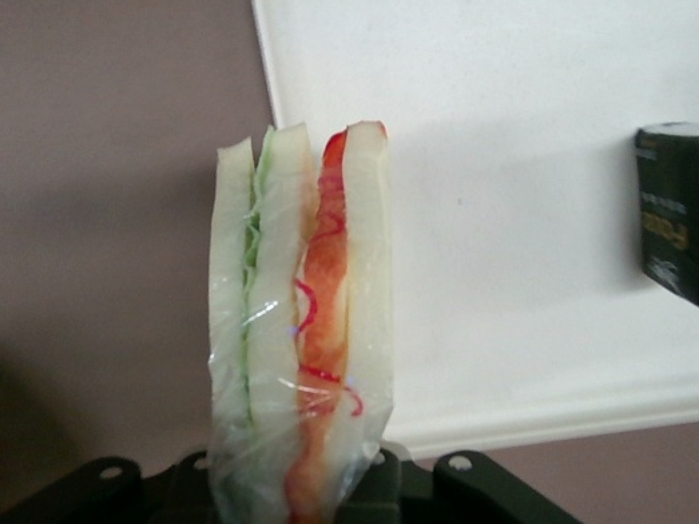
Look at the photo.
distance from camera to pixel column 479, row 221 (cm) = 25.4
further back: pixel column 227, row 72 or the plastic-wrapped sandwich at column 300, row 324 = pixel column 227, row 72
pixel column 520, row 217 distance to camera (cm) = 25.2
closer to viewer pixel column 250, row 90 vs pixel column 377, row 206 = pixel column 377, row 206
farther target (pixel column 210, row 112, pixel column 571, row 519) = pixel column 210, row 112
